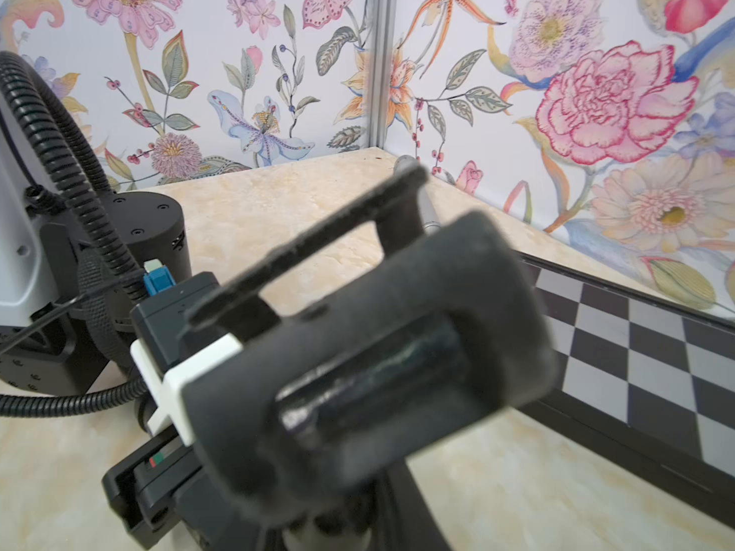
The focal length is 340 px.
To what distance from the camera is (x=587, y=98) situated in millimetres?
441

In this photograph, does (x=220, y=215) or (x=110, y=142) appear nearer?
(x=220, y=215)

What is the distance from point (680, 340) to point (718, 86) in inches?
9.38

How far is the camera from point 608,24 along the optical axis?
402 mm

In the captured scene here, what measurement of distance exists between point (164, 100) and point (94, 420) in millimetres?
510

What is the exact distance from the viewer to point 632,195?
0.44 m

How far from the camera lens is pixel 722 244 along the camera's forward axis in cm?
39.2

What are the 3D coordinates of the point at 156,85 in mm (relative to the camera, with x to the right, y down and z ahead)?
(-361, -302, 516)

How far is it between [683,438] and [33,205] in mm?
405

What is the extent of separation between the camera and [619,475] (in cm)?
26.0

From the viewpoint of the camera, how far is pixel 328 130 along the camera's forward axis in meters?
0.72

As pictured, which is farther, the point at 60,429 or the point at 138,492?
the point at 60,429

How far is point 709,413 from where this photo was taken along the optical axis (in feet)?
0.84

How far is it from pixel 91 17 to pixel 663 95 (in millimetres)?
745

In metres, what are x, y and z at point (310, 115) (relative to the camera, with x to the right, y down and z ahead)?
(-0.125, -0.317, 0.687)

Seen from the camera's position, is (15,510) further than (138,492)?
Yes

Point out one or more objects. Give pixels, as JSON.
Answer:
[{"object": "clip", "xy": [376, 361]}]

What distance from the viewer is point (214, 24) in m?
0.52
